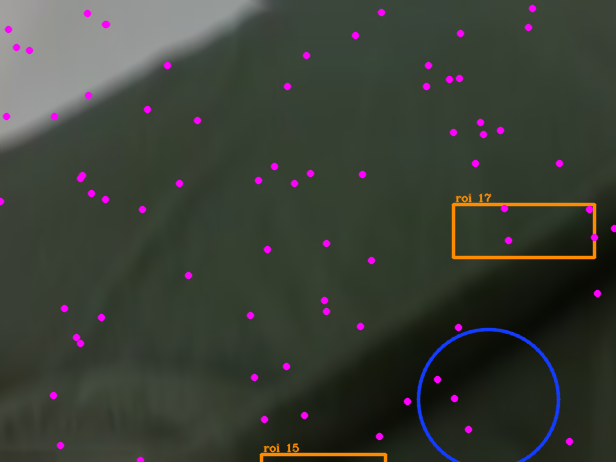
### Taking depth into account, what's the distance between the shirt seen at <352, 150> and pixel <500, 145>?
Best guess: 8.4 centimetres.

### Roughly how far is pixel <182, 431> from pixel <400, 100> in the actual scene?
The distance is about 18.4 centimetres.

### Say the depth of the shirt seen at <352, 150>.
Depth: 41.4 centimetres.

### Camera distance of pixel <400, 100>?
Roughly 41.7 centimetres.

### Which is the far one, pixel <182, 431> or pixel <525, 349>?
Pixel <182, 431> is further.

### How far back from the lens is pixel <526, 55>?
38.3 centimetres, roughly.

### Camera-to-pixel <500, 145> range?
Estimated at 35.2 centimetres.

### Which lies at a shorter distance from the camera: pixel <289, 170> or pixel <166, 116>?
Pixel <289, 170>, it seems.

